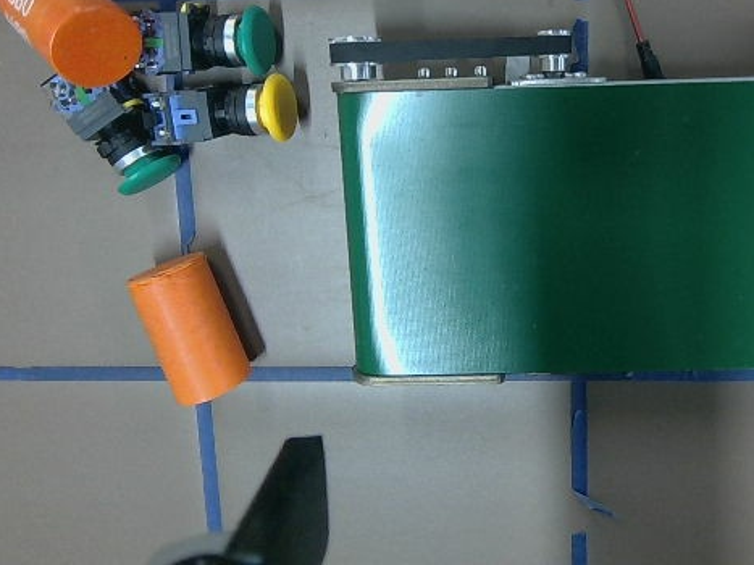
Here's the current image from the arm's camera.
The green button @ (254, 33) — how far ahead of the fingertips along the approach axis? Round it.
27 centimeters
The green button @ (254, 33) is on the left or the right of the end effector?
left
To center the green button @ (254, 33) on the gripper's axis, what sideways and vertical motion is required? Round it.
left by 14 centimeters, then up by 11 centimeters
